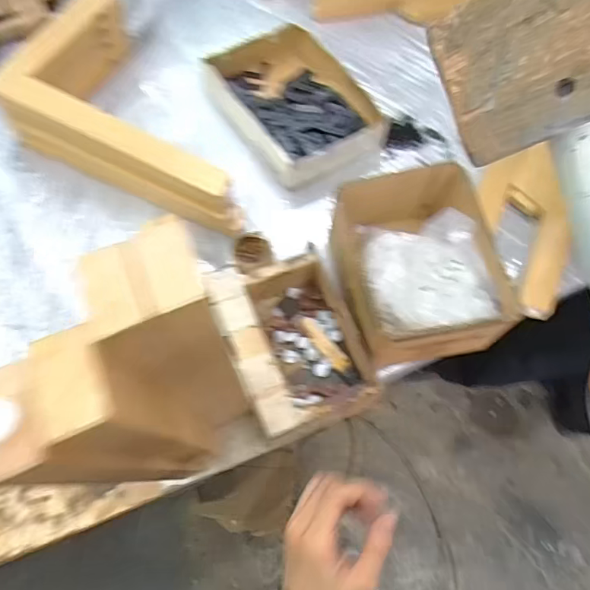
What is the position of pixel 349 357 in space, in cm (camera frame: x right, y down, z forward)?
(7.6, 8.8, 67.6)

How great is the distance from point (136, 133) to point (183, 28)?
0.442 meters

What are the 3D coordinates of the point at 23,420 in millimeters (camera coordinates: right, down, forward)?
(-105, 48, 186)

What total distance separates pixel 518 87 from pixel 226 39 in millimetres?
1066

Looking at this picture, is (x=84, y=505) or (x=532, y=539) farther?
(x=532, y=539)

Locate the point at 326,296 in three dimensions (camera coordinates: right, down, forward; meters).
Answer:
(0.047, 0.003, 0.710)

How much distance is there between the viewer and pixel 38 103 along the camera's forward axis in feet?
2.574

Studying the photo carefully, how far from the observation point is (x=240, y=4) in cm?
108.9

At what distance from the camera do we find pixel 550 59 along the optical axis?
7.66 inches

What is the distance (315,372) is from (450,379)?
914mm

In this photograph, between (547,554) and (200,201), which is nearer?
(200,201)

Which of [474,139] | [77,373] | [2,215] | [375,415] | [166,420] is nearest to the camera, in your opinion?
[77,373]

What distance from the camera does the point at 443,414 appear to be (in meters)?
1.468

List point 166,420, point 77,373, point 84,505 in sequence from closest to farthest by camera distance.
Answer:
point 77,373 < point 166,420 < point 84,505

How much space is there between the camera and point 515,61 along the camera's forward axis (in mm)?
199

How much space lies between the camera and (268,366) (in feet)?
1.992

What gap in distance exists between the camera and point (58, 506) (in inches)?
23.05

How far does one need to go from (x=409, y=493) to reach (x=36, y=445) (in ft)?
4.383

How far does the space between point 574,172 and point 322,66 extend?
870 mm

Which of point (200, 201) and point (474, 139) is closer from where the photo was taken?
point (474, 139)

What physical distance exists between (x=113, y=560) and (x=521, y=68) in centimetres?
139.1

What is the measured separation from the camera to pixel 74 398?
0.191 meters

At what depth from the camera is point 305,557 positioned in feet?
1.277
